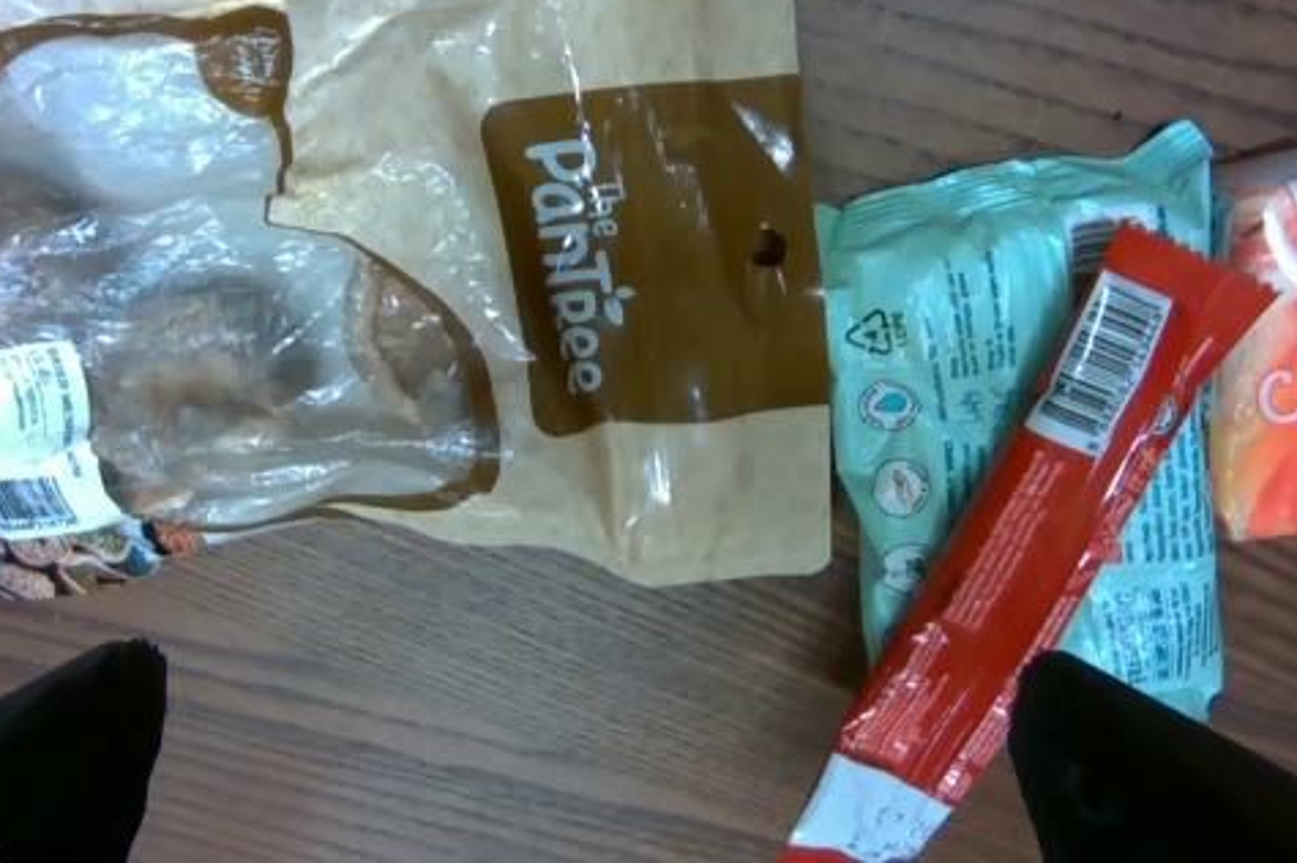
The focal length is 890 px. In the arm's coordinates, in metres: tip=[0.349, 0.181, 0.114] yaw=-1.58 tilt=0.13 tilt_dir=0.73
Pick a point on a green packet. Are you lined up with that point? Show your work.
Green packet: at (962, 252)
Going straight down, the gripper lands at: (636, 381)
Offset right in the image ≈ 0.064 m
Offset up in the image ≈ 0.029 m
Image right, in the arm's axes = (cos(yaw), sin(yaw)) = (cos(-1.58), sin(-1.58)) = (-0.009, -1.000)
Image up, in the arm's axes = (-sin(yaw), cos(yaw)) = (1.000, -0.009)
Move = offset right × image right + offset up × image up = 0.064 × (-0.009, -1.000) + 0.029 × (1.000, -0.009) = (0.028, -0.064) m
New position = tip + move = (0.349, 0.181) + (0.028, -0.064) = (0.377, 0.117) m
Length of the move = √(0.028² + (-0.064)²) = 0.070 m
Lined up (within 0.02 m)? 0.070 ≥ 0.02, so no
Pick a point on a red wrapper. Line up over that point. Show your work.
Red wrapper: at (1167, 312)
Going straight down, the gripper lands at: (636, 381)
Offset right in the image ≈ 0.098 m
Offset up in the image ≈ 0.021 m
Image right, in the arm's axes = (cos(yaw), sin(yaw)) = (cos(-1.58), sin(-1.58)) = (-0.009, -1.000)
Image up, in the arm's axes = (-sin(yaw), cos(yaw)) = (1.000, -0.009)
Move = offset right × image right + offset up × image up = 0.098 × (-0.009, -1.000) + 0.021 × (1.000, -0.009) = (0.020, -0.098) m
New position = tip + move = (0.349, 0.181) + (0.020, -0.098) = (0.369, 0.083) m
Length of the move = √(0.020² + (-0.098)²) = 0.100 m
Already lined up (within 0.02 m)? 0.100 ≥ 0.02, so no
